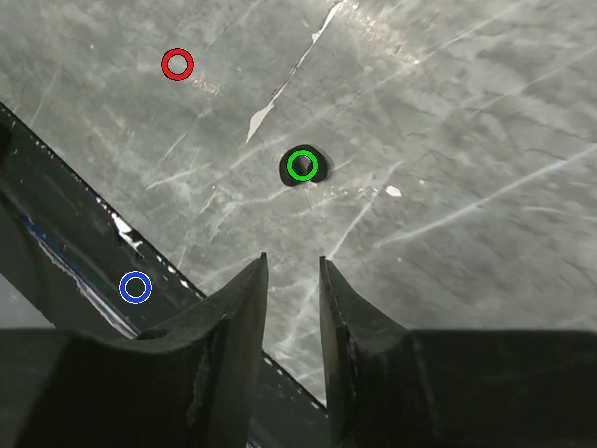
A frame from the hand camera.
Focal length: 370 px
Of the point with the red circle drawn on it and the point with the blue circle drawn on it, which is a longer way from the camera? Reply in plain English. The point with the blue circle drawn on it.
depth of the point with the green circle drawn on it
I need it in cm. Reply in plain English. That's 21.0 cm.
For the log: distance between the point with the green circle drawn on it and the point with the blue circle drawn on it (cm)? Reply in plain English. My estimate is 15.3 cm.
